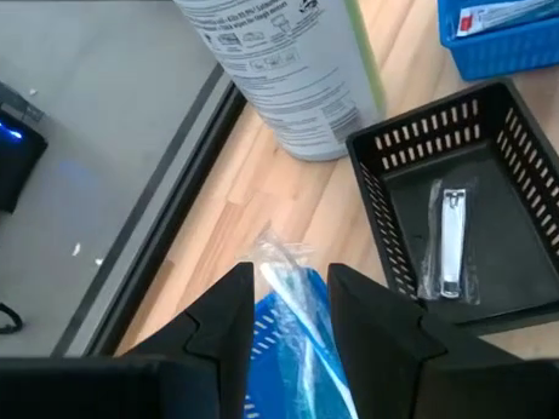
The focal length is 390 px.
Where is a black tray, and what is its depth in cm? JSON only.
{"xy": [553, 274], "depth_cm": 24.5}
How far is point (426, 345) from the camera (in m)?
0.06
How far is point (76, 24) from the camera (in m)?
2.61
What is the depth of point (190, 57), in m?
1.93
